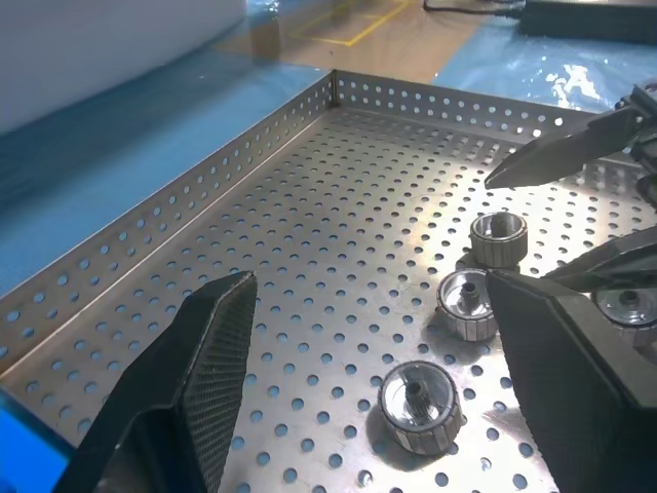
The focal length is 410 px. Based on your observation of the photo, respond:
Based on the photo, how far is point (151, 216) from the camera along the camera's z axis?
0.945 ft

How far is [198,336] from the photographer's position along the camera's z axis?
0.231ft

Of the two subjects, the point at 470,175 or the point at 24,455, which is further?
the point at 470,175

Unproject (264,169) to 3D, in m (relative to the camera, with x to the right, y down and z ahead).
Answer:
(-0.060, -0.073, 0.374)

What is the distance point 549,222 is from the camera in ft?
0.97

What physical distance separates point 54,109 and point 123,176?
7.47 inches

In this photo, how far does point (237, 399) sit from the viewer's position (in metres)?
0.08

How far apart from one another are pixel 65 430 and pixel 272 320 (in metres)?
0.12

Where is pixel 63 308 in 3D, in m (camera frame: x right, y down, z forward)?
(-0.167, 0.038, 0.250)

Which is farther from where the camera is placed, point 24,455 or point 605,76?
point 605,76

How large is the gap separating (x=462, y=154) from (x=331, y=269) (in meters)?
0.18

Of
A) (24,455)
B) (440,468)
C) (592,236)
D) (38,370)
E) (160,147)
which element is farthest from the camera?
(160,147)

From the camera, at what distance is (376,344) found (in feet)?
0.76

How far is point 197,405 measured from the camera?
0.212ft

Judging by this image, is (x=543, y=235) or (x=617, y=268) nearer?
(x=617, y=268)

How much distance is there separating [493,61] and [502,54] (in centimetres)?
3.2

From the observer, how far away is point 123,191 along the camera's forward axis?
356 mm

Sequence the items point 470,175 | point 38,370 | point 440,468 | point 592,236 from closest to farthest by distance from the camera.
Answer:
1. point 440,468
2. point 38,370
3. point 592,236
4. point 470,175

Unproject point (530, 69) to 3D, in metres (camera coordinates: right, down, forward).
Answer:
(0.258, -0.231, 0.510)

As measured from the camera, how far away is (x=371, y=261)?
0.915 feet

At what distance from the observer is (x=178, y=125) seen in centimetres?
44.4

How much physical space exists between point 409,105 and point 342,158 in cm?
10.4

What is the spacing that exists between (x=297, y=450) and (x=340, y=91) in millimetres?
377
